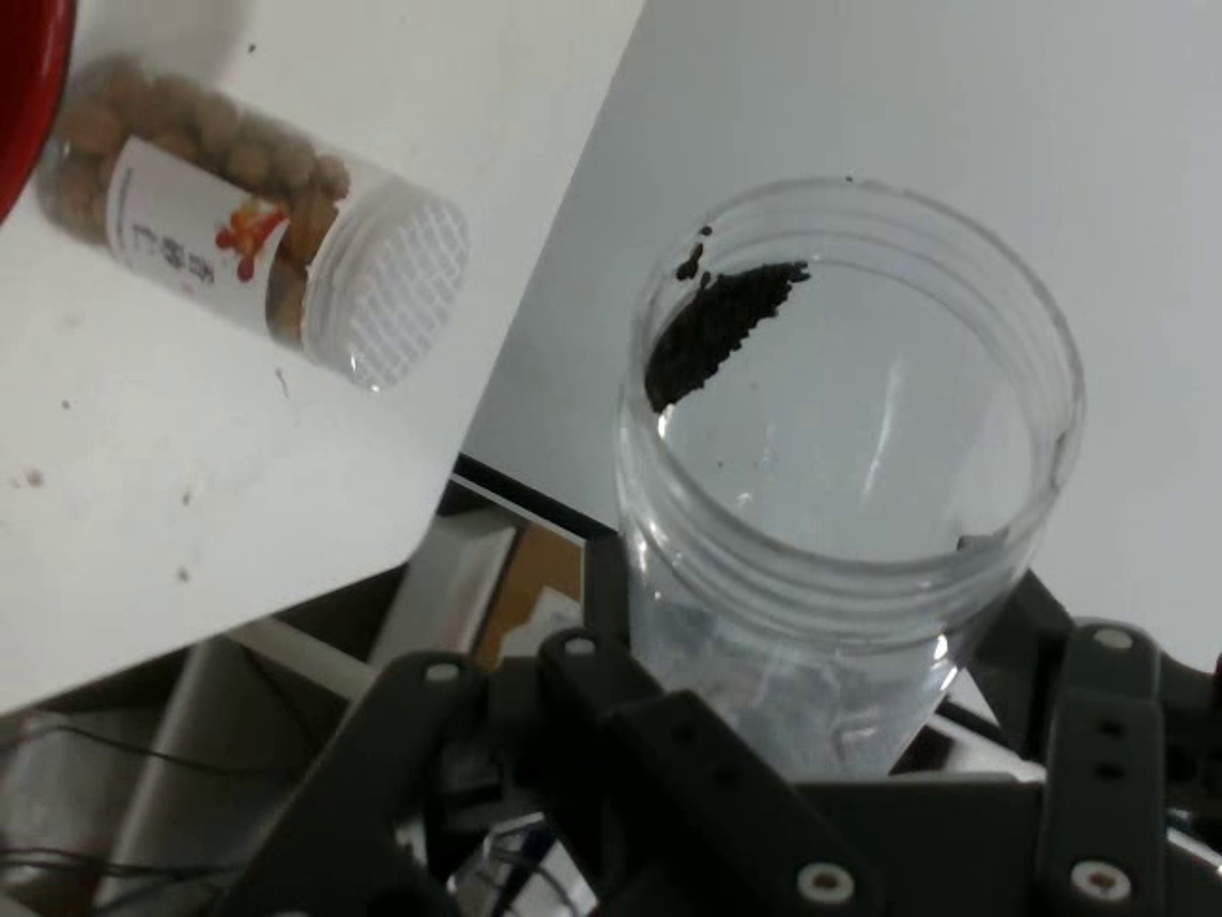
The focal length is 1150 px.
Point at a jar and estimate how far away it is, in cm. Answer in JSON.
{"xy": [298, 239], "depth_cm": 33.4}
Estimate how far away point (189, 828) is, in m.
1.37
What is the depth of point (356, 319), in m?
0.34
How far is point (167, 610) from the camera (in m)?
0.55
